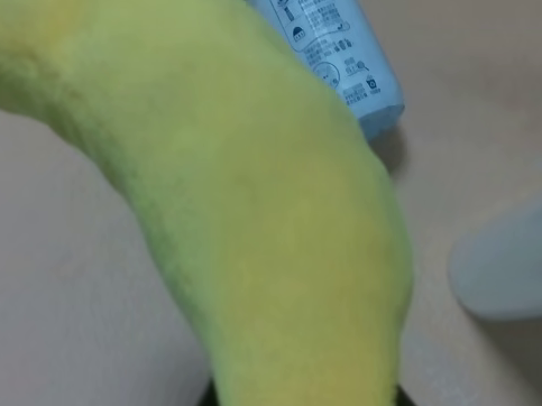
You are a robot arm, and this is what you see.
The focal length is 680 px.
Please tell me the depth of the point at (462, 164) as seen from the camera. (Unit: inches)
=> 14
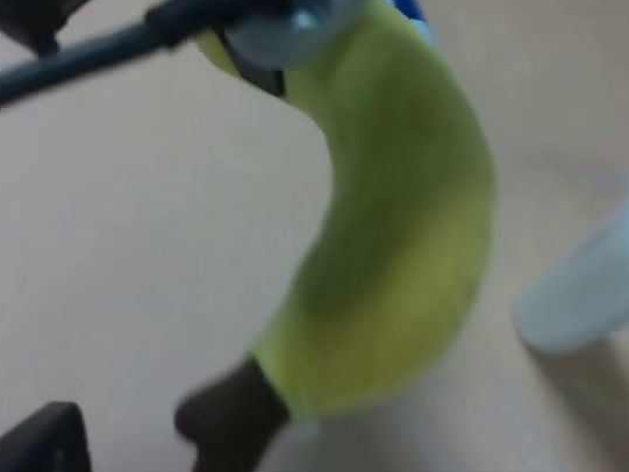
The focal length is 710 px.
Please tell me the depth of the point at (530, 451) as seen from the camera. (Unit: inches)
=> 16
